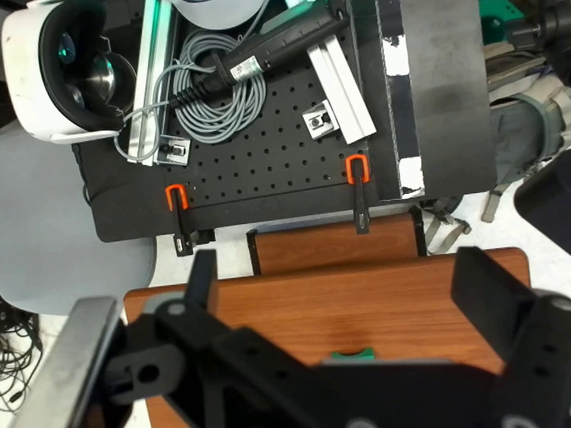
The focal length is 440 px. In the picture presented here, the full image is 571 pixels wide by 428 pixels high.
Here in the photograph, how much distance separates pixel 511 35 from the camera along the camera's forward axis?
0.367 metres

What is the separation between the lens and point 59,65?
0.523 m

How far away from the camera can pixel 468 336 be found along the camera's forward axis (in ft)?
2.040

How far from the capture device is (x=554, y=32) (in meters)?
0.352

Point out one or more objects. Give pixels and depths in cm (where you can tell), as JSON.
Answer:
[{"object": "black perforated bench", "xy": [264, 154], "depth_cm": 63.2}, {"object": "green arch block", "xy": [358, 355]}]

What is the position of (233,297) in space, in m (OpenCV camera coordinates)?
(-0.082, 0.131, 0.681)

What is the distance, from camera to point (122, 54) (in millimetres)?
645

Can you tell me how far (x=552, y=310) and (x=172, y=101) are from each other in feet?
1.943

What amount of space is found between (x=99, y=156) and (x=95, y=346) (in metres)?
0.652

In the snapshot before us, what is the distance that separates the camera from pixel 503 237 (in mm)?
1097

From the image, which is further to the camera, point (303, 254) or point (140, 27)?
point (303, 254)

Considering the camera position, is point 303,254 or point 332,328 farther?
point 303,254

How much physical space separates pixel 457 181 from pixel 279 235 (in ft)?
1.747

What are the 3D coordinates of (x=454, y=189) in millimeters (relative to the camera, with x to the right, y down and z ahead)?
(224, -32, 594)

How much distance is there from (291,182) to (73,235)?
1.526 ft

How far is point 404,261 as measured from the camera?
24.80 inches

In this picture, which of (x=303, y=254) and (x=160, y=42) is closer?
(x=160, y=42)

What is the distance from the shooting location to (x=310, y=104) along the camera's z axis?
0.607 m
